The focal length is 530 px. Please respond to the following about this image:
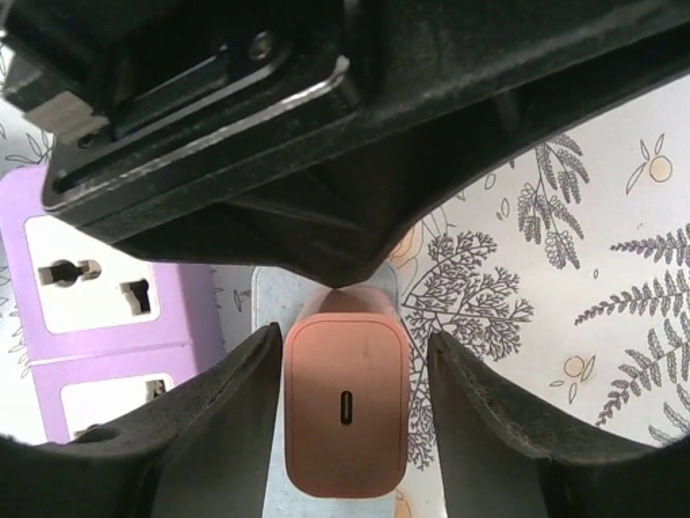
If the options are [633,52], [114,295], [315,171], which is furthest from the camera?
[114,295]

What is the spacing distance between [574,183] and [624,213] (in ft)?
0.067

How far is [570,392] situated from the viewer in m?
0.186

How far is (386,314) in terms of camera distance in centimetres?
11.5

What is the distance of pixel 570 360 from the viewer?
184mm

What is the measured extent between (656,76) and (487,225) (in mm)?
121

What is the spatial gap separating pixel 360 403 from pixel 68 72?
82 mm

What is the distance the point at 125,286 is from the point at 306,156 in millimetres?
106

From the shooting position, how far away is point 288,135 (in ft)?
0.207

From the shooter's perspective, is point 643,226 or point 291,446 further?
point 643,226

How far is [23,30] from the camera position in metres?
0.061

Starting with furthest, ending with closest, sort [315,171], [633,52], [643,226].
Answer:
[643,226], [315,171], [633,52]

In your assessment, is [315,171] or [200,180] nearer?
[200,180]

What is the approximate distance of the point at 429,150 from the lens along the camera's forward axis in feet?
0.309

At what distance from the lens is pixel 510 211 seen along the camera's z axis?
180mm

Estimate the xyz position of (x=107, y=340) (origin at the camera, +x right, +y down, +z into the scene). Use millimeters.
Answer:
(-69, 24, 155)

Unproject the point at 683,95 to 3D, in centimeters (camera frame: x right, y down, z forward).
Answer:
(11.3, -5.5, 17.5)

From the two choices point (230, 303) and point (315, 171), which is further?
point (230, 303)

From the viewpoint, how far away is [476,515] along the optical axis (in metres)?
0.087

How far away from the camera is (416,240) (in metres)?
0.181

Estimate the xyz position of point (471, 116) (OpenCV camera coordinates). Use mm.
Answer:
(20, -22, 83)

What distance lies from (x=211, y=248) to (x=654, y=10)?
0.257ft
